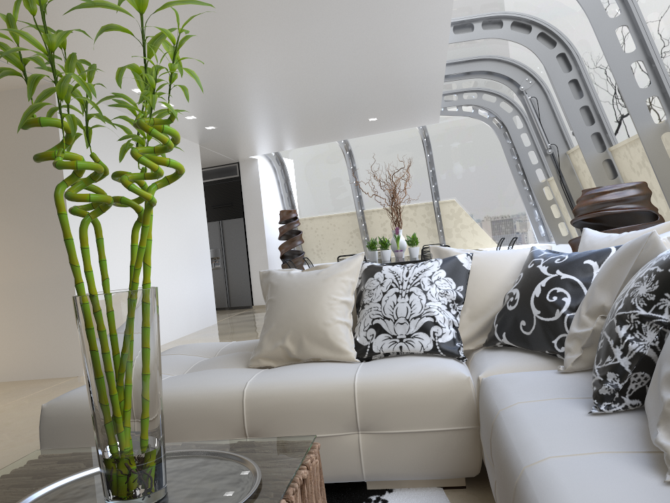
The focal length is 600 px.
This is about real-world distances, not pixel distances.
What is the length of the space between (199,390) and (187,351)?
1030 millimetres

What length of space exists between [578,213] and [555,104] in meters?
3.86

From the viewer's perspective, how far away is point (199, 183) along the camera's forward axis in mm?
9487

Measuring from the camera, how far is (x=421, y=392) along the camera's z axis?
230cm

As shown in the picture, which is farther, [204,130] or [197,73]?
[204,130]

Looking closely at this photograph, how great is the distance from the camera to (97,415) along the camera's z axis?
1.41 m

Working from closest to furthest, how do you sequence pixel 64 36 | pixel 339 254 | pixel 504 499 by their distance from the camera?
1. pixel 64 36
2. pixel 504 499
3. pixel 339 254

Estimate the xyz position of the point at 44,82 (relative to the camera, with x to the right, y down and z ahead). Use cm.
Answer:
(-284, -165, 583)

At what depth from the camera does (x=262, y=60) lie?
5848 mm

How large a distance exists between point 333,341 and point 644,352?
1402 mm

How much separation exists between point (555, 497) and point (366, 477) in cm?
129

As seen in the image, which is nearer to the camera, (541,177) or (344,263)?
(344,263)

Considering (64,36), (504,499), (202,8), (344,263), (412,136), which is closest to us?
(64,36)

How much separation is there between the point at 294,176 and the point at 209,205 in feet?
6.01

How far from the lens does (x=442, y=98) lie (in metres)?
9.33

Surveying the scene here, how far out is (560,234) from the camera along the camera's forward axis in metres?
9.10

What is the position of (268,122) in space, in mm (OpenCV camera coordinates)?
(-953, -1848, 8580)

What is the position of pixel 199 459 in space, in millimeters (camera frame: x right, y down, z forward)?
(-393, 603, 1728)

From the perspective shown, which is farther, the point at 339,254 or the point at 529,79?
the point at 339,254

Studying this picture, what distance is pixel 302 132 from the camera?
9494 mm

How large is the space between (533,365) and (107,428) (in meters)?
1.57

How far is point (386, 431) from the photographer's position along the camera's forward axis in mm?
2317

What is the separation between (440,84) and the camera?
7.42m
